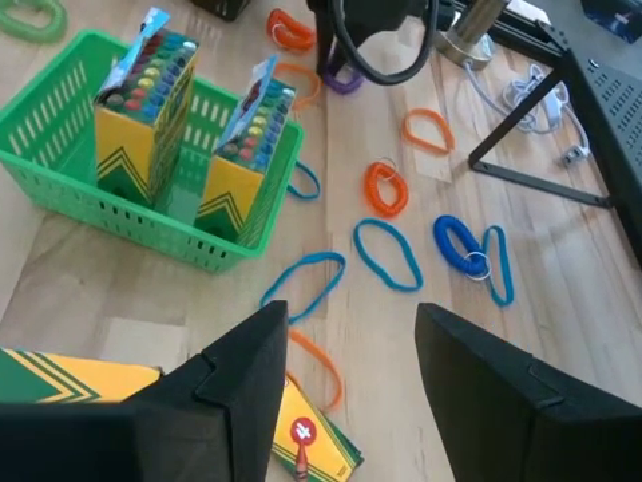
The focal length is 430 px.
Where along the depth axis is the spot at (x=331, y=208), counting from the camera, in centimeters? ~35.0 cm
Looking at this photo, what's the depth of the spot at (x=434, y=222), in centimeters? ~38.9 cm
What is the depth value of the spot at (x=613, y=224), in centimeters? ~50.9 cm
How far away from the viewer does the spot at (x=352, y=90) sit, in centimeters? ~43.3 cm
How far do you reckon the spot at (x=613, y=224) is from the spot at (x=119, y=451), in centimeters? ~59.9 cm
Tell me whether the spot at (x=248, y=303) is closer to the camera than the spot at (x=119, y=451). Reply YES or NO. NO
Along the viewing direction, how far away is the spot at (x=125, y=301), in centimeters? ~25.3 cm
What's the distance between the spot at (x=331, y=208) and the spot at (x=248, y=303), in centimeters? ~11.0 cm
